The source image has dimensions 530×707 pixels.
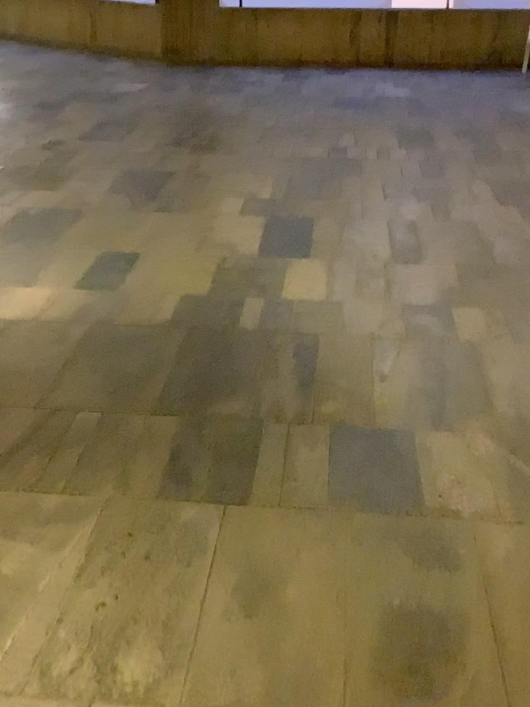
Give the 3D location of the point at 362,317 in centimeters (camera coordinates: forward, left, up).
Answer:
(314, -31, 11)

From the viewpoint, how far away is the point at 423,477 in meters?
2.22

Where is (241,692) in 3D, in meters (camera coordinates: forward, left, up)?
(1.57, 0.04, -0.54)

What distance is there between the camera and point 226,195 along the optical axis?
4.56m

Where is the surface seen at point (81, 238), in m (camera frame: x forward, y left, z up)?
(3.90, 0.72, 0.45)

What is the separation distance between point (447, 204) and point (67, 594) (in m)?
3.16

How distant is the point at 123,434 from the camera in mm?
2379

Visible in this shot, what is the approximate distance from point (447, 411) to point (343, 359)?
398mm

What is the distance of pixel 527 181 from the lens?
5.00 metres

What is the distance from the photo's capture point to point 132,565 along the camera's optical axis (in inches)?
74.2

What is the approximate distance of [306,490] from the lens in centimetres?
216

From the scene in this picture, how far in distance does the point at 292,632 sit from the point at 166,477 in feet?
1.95

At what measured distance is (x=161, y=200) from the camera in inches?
175

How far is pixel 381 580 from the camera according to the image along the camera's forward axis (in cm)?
186

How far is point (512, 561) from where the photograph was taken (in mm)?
1926
